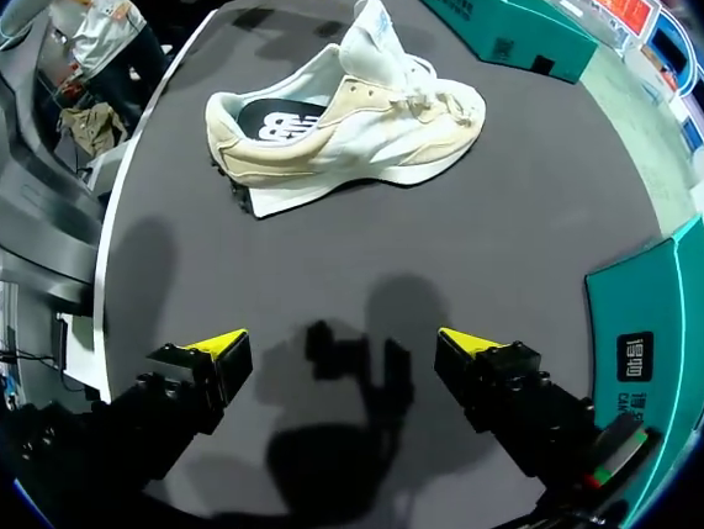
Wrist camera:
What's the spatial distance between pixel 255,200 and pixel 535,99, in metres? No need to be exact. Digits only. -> 0.46
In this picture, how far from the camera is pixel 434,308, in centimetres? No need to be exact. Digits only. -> 22
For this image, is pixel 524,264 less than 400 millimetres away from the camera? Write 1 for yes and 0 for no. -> 1
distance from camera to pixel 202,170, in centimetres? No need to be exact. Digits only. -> 27
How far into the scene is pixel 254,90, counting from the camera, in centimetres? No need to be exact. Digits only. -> 31
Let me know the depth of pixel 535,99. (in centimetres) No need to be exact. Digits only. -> 29
